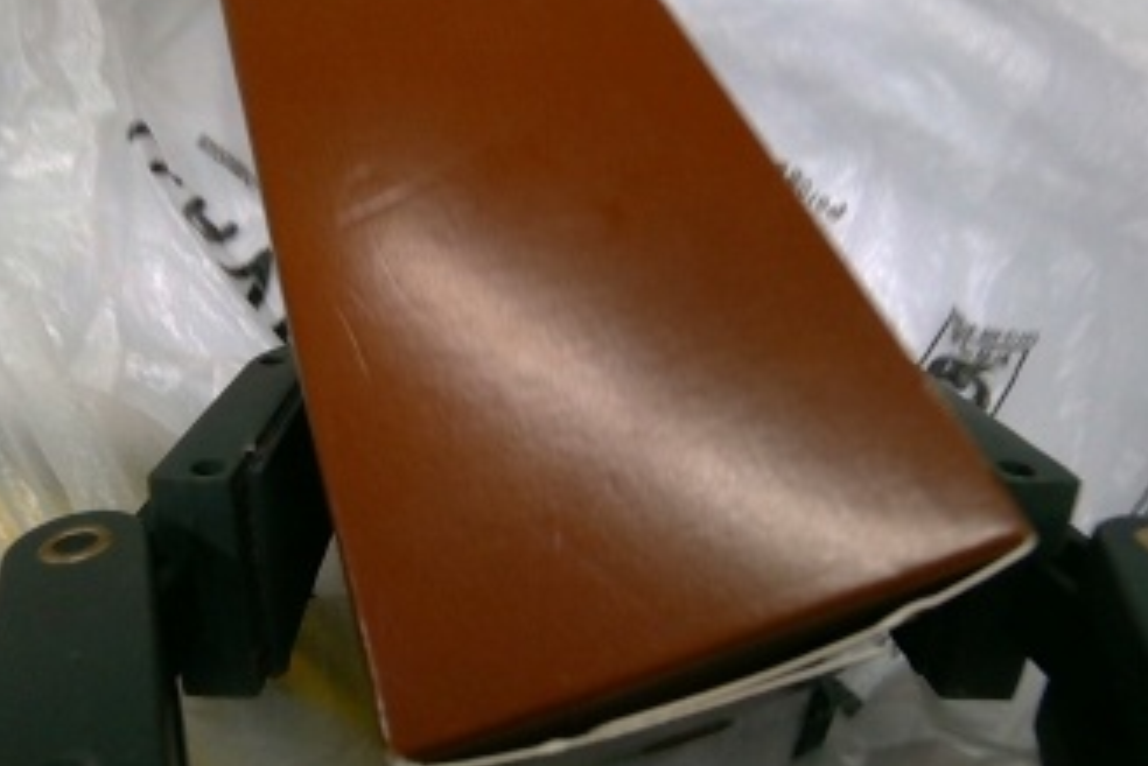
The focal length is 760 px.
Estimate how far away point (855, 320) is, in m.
0.070
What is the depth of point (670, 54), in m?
0.086
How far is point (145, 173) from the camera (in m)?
0.141
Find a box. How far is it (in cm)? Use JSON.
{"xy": [586, 327], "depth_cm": 7.2}
